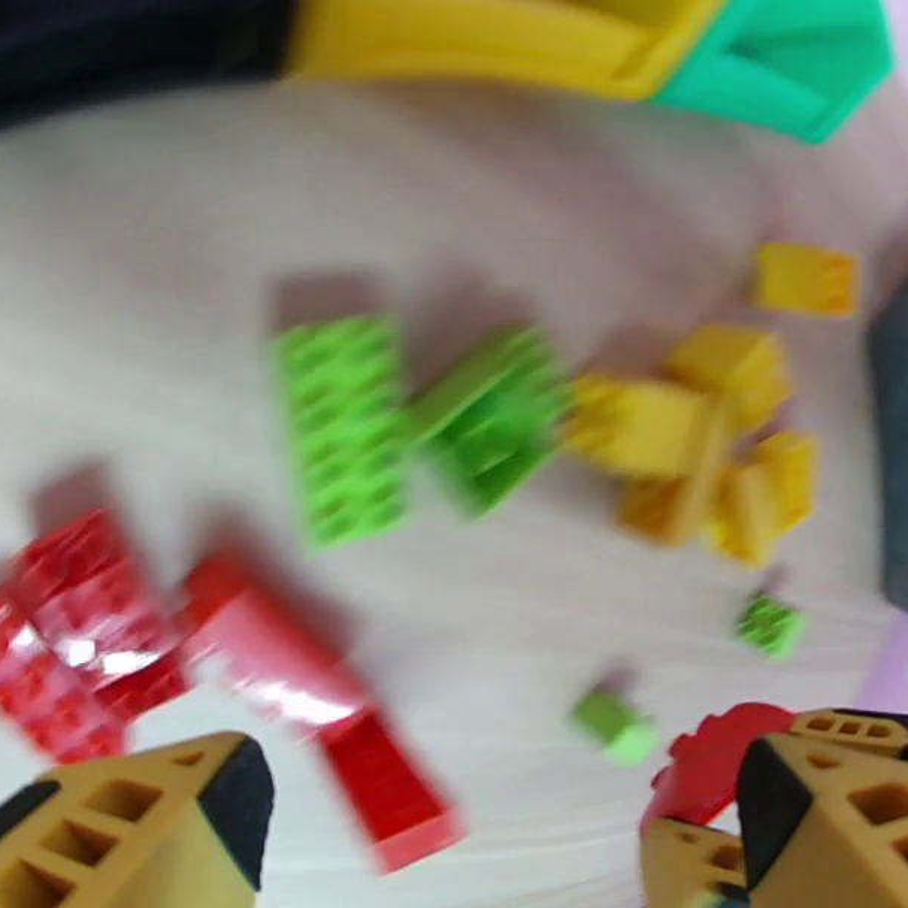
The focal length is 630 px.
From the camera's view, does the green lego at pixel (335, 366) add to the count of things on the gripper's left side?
Yes.
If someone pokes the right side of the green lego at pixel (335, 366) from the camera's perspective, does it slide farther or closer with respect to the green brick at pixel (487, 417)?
Farther.
